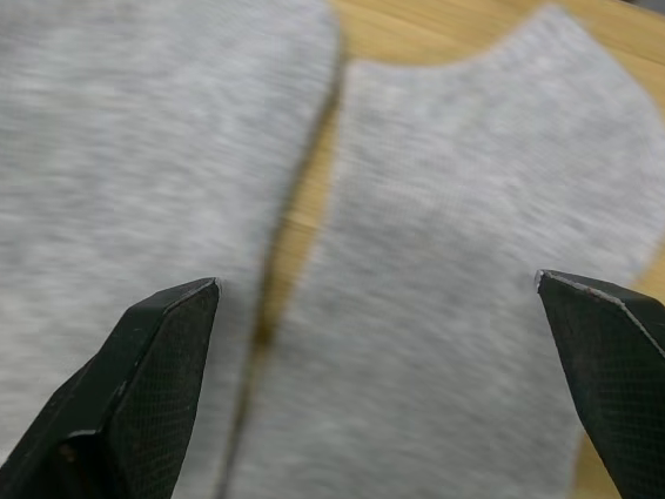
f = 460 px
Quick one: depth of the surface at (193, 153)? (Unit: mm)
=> 110 mm.
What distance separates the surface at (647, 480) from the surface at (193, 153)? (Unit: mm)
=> 108 mm.
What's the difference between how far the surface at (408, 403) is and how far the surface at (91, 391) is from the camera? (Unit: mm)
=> 39 mm.
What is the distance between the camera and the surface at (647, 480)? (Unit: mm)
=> 68 mm.
